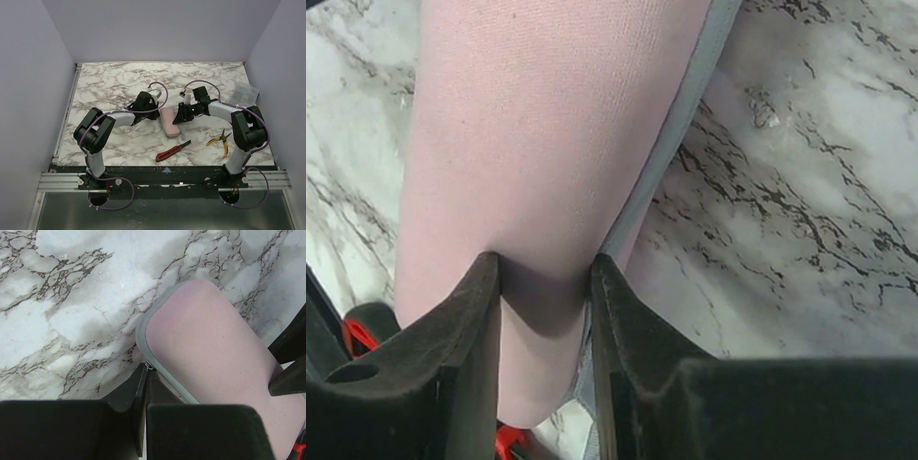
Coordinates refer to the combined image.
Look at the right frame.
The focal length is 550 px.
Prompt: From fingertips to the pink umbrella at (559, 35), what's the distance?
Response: Something like 64 mm.

